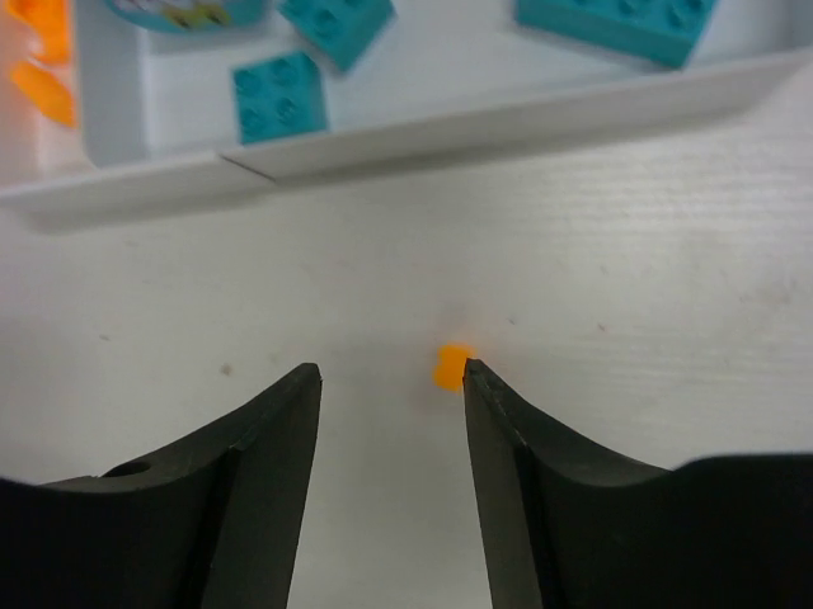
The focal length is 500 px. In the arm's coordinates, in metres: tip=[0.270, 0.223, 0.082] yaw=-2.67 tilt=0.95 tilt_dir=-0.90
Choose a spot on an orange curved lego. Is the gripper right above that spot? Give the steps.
Orange curved lego: at (34, 81)
Spot straight below the gripper: (434, 361)
Offset right in the picture ~ -0.185 m
Offset up in the picture ~ 0.132 m
Picture right, in the arm's axes = (cos(yaw), sin(yaw)) = (cos(-2.67), sin(-2.67)) = (-0.891, -0.454)
Picture up, in the arm's axes = (-sin(yaw), cos(yaw)) = (0.454, -0.891)
Move = offset right * picture right + offset up * picture up = -0.185 * (-0.891, -0.454) + 0.132 * (0.454, -0.891) = (0.225, -0.034) m
Goal = tip + move = (0.270, 0.223) + (0.225, -0.034) = (0.495, 0.189) m
Length of the move = sqrt(0.225**2 + (-0.034)**2) = 0.228 m
Lined up (within 0.02 m)? 0.228 >= 0.02, so no
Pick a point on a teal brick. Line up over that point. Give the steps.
Teal brick: at (277, 91)
Spot straight below the gripper: (434, 361)
Offset right in the picture ~ -0.053 m
Offset up in the picture ~ 0.105 m
Picture right, in the arm's axes = (cos(yaw), sin(yaw)) = (cos(-2.67), sin(-2.67)) = (-0.891, -0.454)
Picture up, in the arm's axes = (-sin(yaw), cos(yaw)) = (0.454, -0.891)
Move = offset right * picture right + offset up * picture up = -0.053 * (-0.891, -0.454) + 0.105 * (0.454, -0.891) = (0.095, -0.069) m
Goal = tip + move = (0.270, 0.223) + (0.095, -0.069) = (0.365, 0.154) m
Length of the move = sqrt(0.095**2 + (-0.069)**2) = 0.117 m
Lined up before moving (within 0.02 m)? 0.117 >= 0.02, so no
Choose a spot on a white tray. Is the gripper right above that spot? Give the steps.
White tray: at (452, 79)
Spot straight below the gripper: (434, 361)
Offset right in the picture ~ 0.011 m
Offset up in the picture ~ 0.111 m
Picture right, in the arm's axes = (cos(yaw), sin(yaw)) = (cos(-2.67), sin(-2.67)) = (-0.891, -0.454)
Picture up, in the arm's axes = (-sin(yaw), cos(yaw)) = (0.454, -0.891)
Move = offset right * picture right + offset up * picture up = 0.011 * (-0.891, -0.454) + 0.111 * (0.454, -0.891) = (0.041, -0.104) m
Goal = tip + move = (0.270, 0.223) + (0.041, -0.104) = (0.311, 0.119) m
Length of the move = sqrt(0.041**2 + (-0.104)**2) = 0.112 m
Lined up (within 0.02 m)? 0.112 >= 0.02, so no
